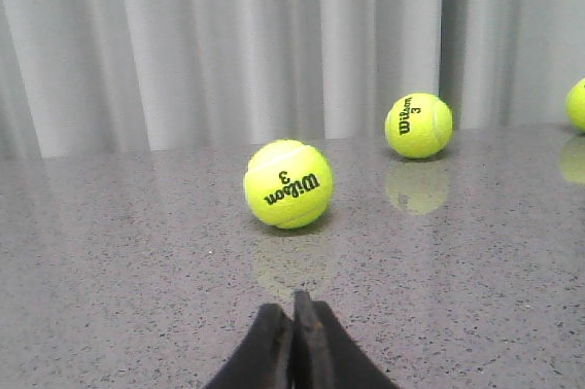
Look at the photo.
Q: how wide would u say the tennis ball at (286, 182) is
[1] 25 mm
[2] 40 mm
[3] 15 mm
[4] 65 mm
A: [4]
